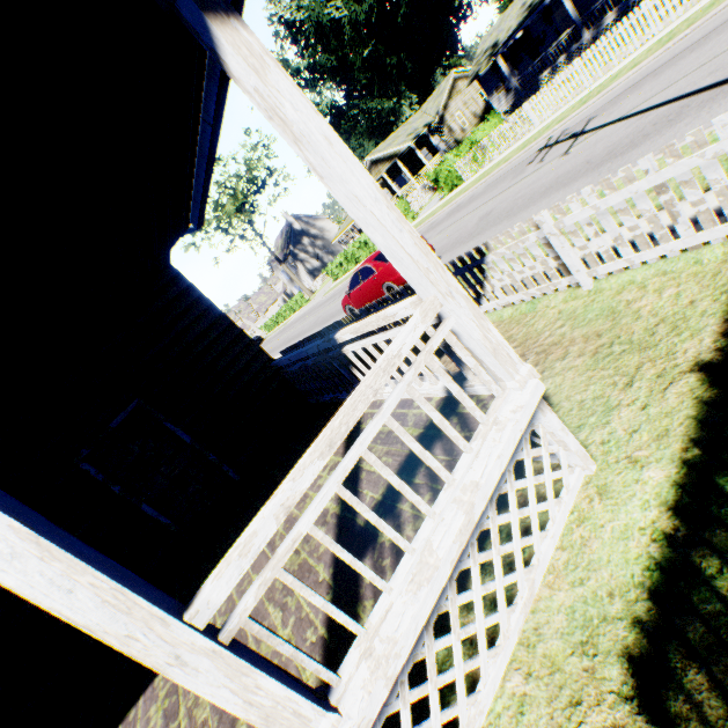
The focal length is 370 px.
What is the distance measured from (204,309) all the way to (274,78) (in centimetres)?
500

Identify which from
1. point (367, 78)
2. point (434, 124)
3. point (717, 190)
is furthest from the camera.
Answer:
point (367, 78)

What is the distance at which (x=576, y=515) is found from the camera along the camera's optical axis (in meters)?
2.96

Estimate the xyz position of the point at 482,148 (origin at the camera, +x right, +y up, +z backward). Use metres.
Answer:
(6.45, 11.75, -20.30)

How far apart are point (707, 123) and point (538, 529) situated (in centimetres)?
751

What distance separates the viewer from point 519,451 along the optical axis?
288cm

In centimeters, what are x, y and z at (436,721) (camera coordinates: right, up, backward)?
(45, -221, -228)

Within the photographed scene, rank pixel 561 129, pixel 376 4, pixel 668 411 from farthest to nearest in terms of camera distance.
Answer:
1. pixel 376 4
2. pixel 561 129
3. pixel 668 411

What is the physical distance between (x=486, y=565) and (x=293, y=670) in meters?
1.73

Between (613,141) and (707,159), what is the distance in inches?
272

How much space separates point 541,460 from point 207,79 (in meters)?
4.52

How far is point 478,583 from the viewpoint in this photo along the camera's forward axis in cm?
254

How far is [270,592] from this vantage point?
3.42m

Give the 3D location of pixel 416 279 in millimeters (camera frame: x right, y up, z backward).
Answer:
(367, 593, -2604)

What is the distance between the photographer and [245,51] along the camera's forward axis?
2.10 m

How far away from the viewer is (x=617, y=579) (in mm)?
2462

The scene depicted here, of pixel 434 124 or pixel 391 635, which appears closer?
pixel 391 635

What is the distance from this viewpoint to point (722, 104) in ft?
20.6

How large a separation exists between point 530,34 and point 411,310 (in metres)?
38.9

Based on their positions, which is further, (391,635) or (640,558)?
(640,558)

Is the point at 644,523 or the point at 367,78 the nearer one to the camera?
the point at 644,523

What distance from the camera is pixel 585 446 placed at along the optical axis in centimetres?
337

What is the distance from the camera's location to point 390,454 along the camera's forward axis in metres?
3.67
